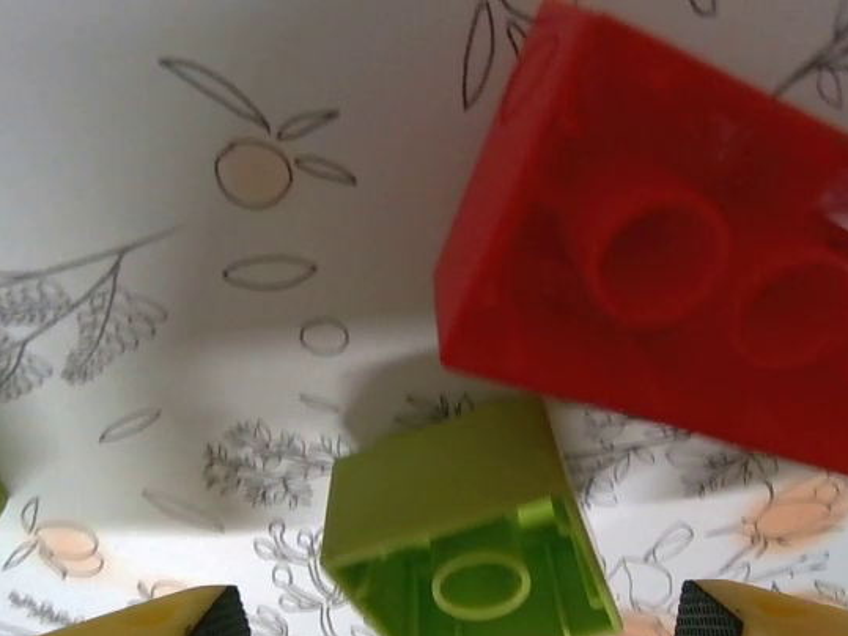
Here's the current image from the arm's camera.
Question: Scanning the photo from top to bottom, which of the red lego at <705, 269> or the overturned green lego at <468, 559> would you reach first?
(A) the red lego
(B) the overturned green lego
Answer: A

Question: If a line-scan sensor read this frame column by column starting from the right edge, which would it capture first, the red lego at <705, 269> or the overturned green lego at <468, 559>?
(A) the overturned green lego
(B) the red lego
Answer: B

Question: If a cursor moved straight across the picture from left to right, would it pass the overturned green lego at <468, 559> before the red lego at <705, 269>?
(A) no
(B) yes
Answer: B

